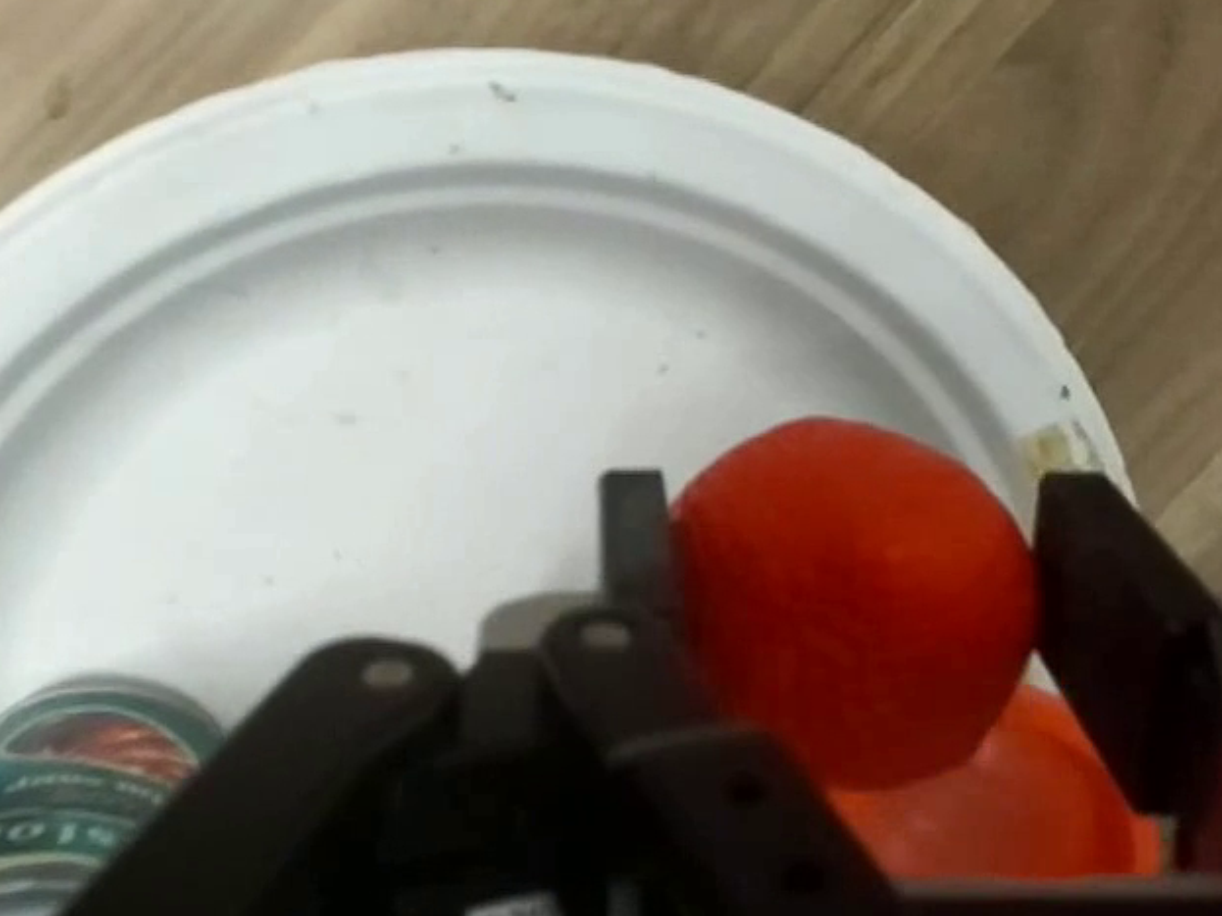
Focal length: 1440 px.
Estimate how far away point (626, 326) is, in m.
0.225
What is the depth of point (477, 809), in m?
0.116
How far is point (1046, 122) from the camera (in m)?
0.236
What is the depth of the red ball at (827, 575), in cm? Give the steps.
Physical size ≈ 4.1 cm
Edges: (698, 476), (1002, 709)
Size in pixels = √((1002 - 698)² + (709 - 476)²) = 383 px
Distance = focal length · physical size / size in pixels = 1440 · 4.1 / 383 = 15.4 cm
